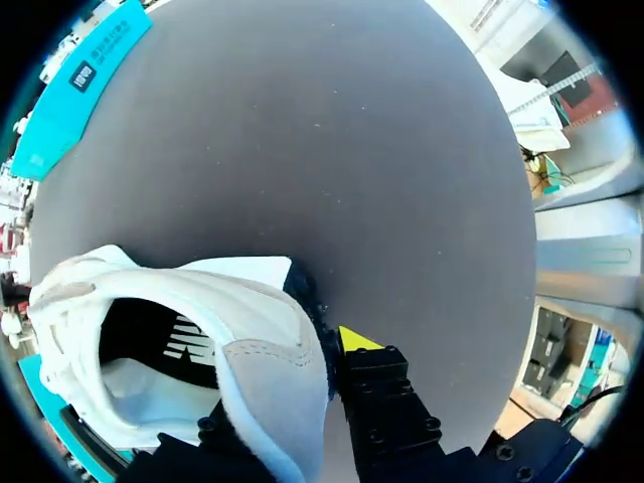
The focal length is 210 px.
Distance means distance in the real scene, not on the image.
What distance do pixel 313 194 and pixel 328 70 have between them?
0.130m

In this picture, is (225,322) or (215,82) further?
(215,82)

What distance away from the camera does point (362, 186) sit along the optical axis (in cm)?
14.8

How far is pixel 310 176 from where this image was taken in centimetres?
14.6

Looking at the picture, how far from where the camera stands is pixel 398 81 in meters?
0.153

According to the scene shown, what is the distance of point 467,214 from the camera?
0.500 feet

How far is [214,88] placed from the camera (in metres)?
0.144

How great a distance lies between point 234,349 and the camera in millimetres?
53

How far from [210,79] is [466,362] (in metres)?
0.381

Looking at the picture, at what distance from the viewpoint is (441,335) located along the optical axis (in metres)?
0.149

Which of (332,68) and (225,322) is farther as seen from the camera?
(332,68)

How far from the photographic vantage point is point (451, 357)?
14.9 centimetres

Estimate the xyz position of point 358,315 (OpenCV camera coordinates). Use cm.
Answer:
(2.8, 4.9, 14.5)

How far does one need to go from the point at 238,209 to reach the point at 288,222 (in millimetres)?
37

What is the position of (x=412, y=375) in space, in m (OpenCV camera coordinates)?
(0.079, 0.111, 0.146)

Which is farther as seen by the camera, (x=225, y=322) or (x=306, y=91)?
(x=306, y=91)

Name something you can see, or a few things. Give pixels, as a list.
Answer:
- heel wall (267, 372)

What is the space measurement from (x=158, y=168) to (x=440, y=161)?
0.812 feet
